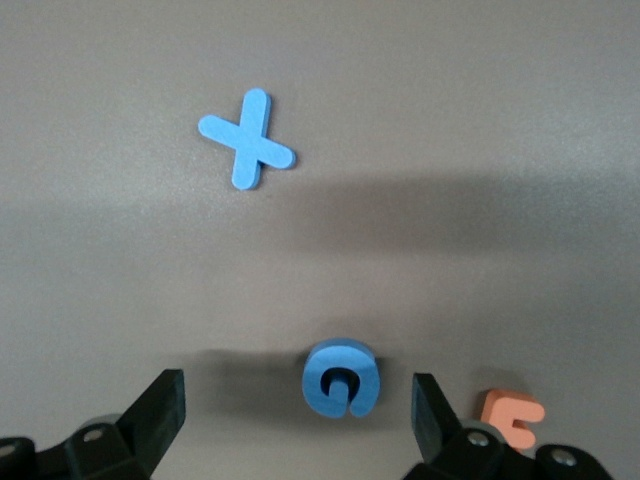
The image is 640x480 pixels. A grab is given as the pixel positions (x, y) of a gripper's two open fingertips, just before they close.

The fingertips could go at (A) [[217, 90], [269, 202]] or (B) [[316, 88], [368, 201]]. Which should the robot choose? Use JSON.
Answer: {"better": "A", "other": "misses"}

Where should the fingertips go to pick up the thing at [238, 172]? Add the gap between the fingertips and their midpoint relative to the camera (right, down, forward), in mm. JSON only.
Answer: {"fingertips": [[199, 57], [299, 229]], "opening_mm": 76, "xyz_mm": [-29, -39, 152]}

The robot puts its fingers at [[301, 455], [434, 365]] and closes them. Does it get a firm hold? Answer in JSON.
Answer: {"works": false, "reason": "slips"}

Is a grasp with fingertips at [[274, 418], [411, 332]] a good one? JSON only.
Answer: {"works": true}

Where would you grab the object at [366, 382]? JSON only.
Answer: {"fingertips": [[276, 373], [402, 378]]}

